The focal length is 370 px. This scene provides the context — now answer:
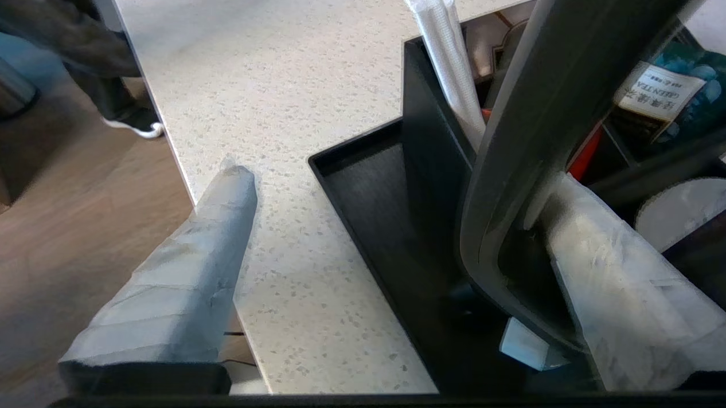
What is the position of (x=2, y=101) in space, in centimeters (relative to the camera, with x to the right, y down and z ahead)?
(-144.4, -41.2, 146.4)

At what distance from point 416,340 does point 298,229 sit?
0.355 ft

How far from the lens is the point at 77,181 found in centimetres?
132.2

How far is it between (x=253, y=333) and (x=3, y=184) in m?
1.708

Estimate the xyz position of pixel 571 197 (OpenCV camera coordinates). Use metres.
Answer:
(0.055, -0.002, 0.096)

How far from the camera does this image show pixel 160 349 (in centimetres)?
6.4

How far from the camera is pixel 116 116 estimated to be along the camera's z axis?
1.379 meters

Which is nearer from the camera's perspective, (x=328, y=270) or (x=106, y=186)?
(x=328, y=270)

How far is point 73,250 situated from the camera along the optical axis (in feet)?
3.891

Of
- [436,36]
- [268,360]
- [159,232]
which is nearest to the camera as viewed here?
[436,36]

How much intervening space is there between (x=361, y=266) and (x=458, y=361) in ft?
0.264

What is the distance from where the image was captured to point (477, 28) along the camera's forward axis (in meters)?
0.207

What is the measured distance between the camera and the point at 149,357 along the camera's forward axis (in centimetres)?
6.3

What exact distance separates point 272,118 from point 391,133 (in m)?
0.102

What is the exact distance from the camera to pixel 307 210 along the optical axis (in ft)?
0.865

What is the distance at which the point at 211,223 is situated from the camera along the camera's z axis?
0.289ft

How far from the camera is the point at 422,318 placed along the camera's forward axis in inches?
8.70

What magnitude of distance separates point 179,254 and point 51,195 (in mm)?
1636

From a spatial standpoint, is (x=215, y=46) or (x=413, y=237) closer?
(x=413, y=237)

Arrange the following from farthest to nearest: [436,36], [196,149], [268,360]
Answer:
[196,149] → [268,360] → [436,36]

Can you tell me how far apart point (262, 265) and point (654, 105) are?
25.9cm

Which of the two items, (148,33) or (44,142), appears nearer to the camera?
(148,33)

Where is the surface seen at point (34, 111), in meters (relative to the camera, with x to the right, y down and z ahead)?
(-1.395, -0.393, 1.548)
